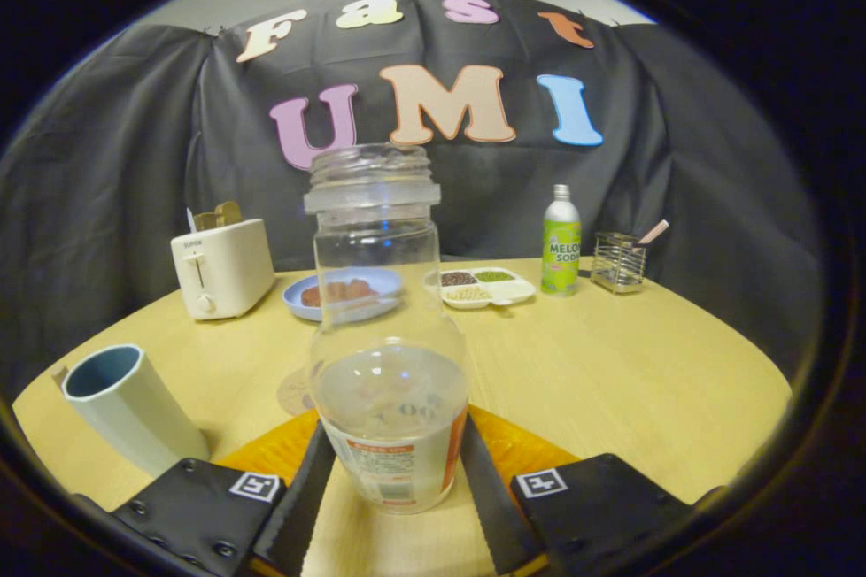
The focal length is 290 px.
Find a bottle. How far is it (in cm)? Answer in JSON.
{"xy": [389, 342], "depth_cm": 8.8}
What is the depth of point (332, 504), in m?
0.122
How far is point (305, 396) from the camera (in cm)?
21.7
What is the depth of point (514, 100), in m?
0.587
